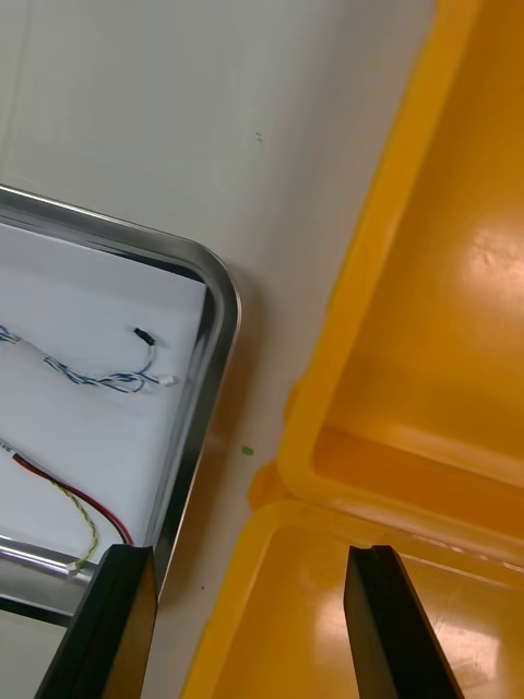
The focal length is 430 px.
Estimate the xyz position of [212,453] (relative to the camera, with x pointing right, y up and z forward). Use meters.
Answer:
(-0.027, -0.069, 0.286)

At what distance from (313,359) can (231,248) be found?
0.095 metres

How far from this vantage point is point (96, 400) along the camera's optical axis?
27.4 cm

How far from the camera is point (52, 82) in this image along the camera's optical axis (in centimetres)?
24.0

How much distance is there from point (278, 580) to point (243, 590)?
3.40 inches

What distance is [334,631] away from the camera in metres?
0.309

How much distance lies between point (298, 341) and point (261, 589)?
0.179 meters

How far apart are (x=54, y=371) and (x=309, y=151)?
0.671ft

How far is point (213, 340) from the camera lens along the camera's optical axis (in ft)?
0.791

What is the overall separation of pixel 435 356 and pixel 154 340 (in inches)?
6.83

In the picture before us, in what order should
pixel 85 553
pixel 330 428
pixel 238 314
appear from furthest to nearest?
pixel 85 553
pixel 330 428
pixel 238 314

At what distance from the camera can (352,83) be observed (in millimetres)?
237

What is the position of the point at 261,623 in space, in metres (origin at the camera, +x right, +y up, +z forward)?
(0.006, -0.198, 0.308)

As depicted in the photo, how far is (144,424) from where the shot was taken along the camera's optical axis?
0.907 feet

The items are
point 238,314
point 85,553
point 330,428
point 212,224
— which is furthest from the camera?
point 85,553

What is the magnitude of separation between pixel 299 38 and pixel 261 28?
0.021 metres

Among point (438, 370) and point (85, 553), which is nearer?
point (438, 370)

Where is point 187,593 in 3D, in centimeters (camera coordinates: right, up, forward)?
(-4.7, -17.6, 30.9)

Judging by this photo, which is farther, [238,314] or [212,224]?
[212,224]

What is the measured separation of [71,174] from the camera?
25.0 centimetres

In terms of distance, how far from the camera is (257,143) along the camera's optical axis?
24.5cm

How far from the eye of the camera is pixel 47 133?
0.805 feet

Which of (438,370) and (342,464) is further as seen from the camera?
(438,370)
